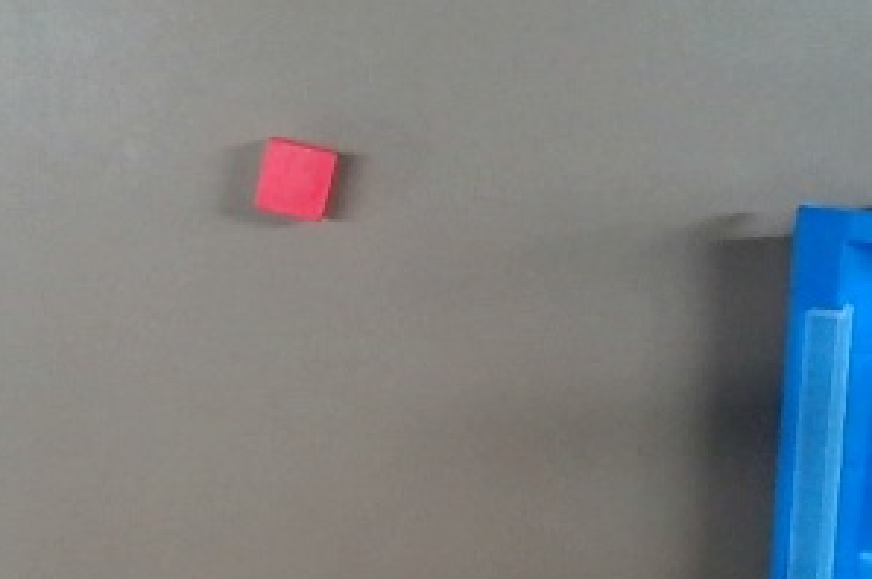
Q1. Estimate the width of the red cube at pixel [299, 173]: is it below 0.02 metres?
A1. no

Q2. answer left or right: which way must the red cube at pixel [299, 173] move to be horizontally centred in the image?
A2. right

